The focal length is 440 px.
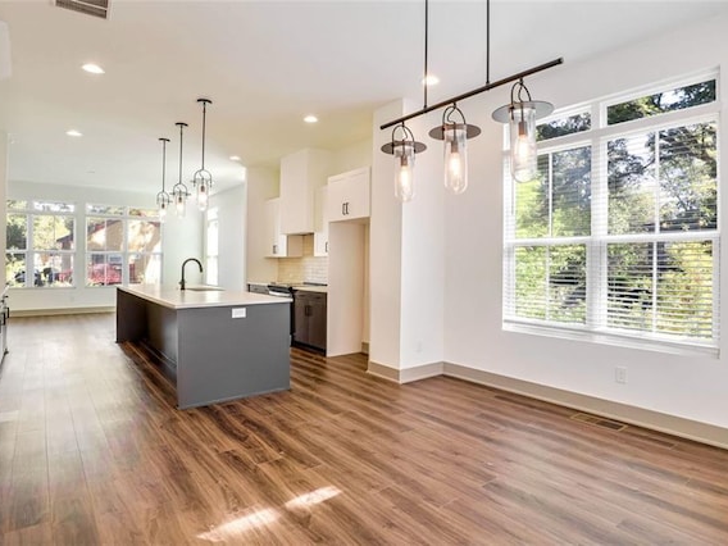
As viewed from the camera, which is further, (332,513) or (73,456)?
(73,456)

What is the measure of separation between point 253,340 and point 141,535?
217 cm

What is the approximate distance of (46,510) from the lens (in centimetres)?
218

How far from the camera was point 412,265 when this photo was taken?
15.1 ft

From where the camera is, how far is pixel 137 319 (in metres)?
6.78

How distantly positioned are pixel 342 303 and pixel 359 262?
2.00 ft

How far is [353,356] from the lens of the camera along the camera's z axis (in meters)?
5.82

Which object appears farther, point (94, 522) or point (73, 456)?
point (73, 456)

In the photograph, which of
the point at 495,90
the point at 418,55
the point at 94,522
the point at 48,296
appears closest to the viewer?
the point at 94,522

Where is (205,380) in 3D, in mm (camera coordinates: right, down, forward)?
(-1365, 924, 3830)

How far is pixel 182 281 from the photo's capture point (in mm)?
5502

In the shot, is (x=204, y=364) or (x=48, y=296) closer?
(x=204, y=364)

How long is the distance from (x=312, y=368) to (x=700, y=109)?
4.30 meters

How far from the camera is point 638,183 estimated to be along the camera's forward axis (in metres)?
3.42

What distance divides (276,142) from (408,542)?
5.46m

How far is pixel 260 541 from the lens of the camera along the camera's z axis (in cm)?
194

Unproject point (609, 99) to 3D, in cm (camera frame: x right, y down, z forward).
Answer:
(203, -143, 360)

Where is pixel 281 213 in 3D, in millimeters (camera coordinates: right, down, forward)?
(-1332, -962, 7138)

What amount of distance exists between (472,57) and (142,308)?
5.80 metres

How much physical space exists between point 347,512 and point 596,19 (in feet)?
11.6

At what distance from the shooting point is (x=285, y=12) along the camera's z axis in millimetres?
3010

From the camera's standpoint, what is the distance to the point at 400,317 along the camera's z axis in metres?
4.55

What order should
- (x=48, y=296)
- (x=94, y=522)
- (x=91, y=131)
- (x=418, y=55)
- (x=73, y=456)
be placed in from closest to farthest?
(x=94, y=522) < (x=73, y=456) < (x=418, y=55) < (x=91, y=131) < (x=48, y=296)
